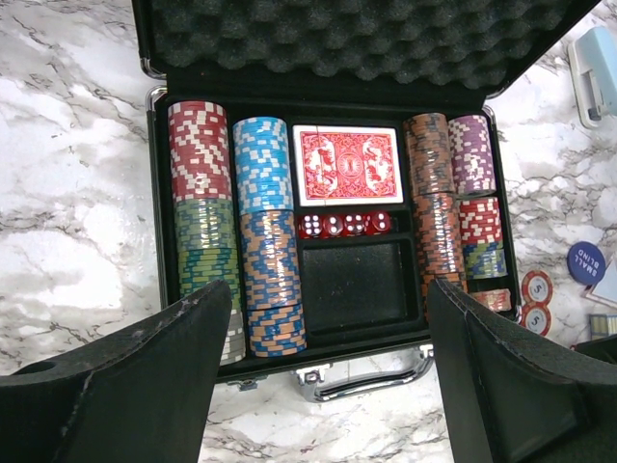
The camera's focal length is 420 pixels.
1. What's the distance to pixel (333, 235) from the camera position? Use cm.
33.1 cm.
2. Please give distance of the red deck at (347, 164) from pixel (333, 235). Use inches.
2.4 in.
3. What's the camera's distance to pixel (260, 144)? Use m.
0.300 m.
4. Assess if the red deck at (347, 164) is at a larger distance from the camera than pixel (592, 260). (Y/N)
N.
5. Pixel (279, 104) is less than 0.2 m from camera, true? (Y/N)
N.
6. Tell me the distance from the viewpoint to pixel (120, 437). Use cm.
7.8 cm.
